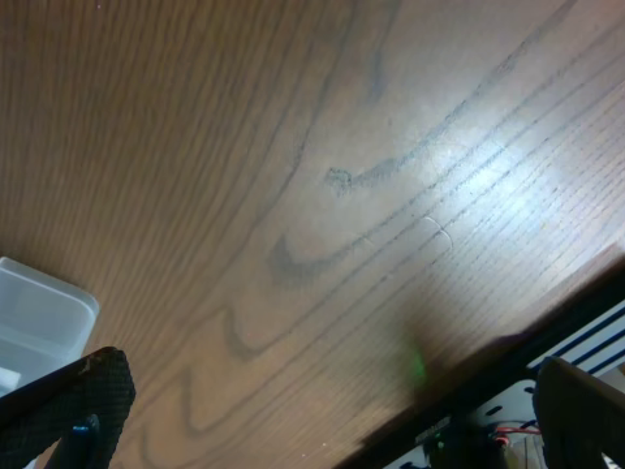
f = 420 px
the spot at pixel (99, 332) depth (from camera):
320 mm.
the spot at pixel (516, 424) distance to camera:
335 mm.
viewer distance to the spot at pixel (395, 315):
305 mm.
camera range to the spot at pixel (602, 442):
71 mm.
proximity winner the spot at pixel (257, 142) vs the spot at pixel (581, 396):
The spot at pixel (581, 396).
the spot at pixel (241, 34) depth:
192 mm.
